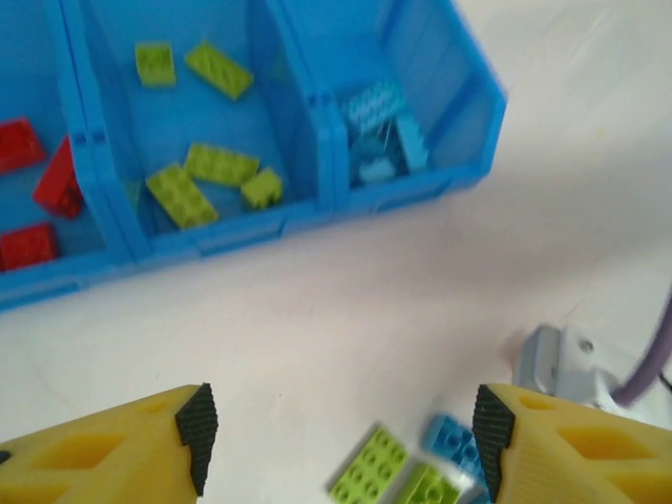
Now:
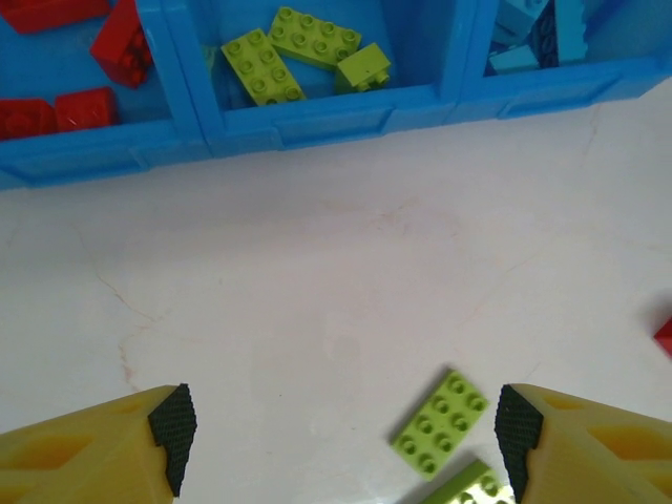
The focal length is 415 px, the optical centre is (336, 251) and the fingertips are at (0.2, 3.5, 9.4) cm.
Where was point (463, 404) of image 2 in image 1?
[388, 455]
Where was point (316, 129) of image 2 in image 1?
[228, 241]
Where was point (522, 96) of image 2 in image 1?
[384, 199]
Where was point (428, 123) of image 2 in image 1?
[318, 224]
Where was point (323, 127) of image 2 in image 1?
[234, 239]
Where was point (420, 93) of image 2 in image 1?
[305, 206]
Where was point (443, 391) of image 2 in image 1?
[372, 444]
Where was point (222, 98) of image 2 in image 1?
[147, 227]
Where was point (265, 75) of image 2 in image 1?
[183, 201]
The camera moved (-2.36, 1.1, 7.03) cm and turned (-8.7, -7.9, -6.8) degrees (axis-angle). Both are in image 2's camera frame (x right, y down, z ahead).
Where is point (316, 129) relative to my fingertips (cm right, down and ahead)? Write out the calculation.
Same point in image 1: (228, 241)
Lens distortion: small
Without the rotation = (228, 241) rotated by (8.7, 7.9, 6.8) degrees = (292, 169)
Parallax in y = 169 − 129 = 40 px
Pixels from centre = 169 − 251 = -82 px
Depth = (focal length × move down − pixels from centre × move ahead) / parallax = (415 × 1.1 − (-82) × 7.03) / 40 = (456.5 − (-576.46)) / 40 = 1032.96 / 40 = 25.8 cm
Right of the camera = (x − centre x) × depth / focal length = (316 − 336) × 25.8 / 415 = -1.2 cm
Down from the camera = (y − centre y) × depth / focal length = (129 − 251) × 25.8 / 415 = -7.6 cm
Offset = (right, down, depth) − fingertips = (-1.2, -7.6, 25.8) − (0.2, 3.5, 9.4) = (-1.4, -11.1, 16.4) cm
Is that point where the fingertips would close? no
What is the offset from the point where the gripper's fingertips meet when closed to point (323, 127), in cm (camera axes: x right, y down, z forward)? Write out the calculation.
Same point in image 1: (234, 239)
Lens distortion: small
Without the rotation = (234, 239) rotated by (8.7, 7.9, 6.8) degrees = (298, 168)
Parallax in y = 168 − 127 = 41 px
Pixels from centre = 168 − 251 = -83 px
Depth = (focal length × move down − pixels from centre × move ahead) / parallax = (415 × 1.1 − (-83) × 7.03) / 41 = (456.5 − (-583.49)) / 41 = 1039.99 / 41 = 25.4 cm
Right of the camera = (x − centre x) × depth / focal length = (323 − 336) × 25.4 / 415 = -0.8 cm
Down from the camera = (y − centre y) × depth / focal length = (127 − 251) × 25.4 / 415 = -7.6 cm
Offset = (right, down, depth) − fingertips = (-0.8, -7.6, 25.4) − (0.2, 3.5, 9.4) = (-1.0, -11.1, 16.0) cm
Is that point where the fingertips would close? no
